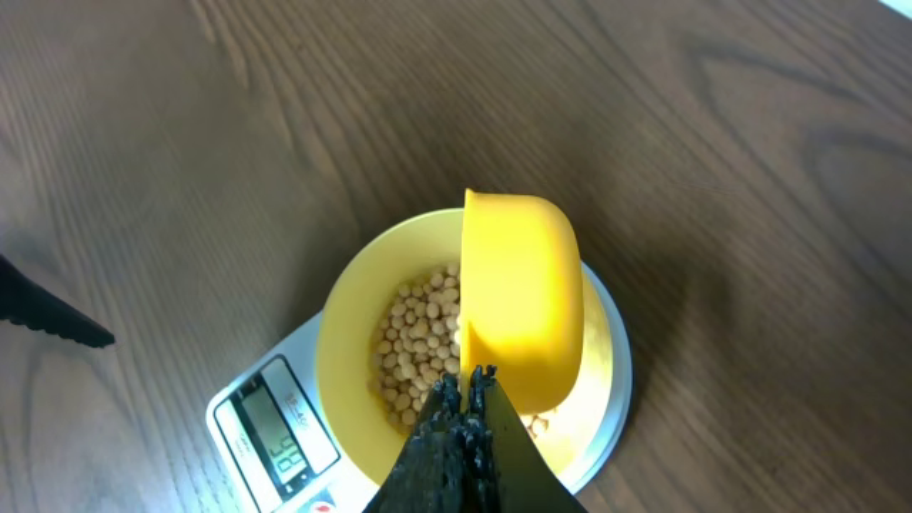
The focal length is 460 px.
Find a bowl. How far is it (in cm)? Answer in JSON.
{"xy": [416, 247], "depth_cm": 21.6}
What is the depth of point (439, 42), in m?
0.338
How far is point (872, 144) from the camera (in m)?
0.264
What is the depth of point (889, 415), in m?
0.223
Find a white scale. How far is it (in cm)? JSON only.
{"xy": [292, 470], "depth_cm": 24.5}
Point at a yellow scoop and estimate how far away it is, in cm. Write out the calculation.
Pixel: (520, 334)
Endpoints: (460, 302), (582, 302)
Apparent size = 582 - 460 = 122 px
True size ≈ 3.1 cm
Depth = focal length × true size / apparent size = 460 × 3.1 / 122 = 11.7 cm
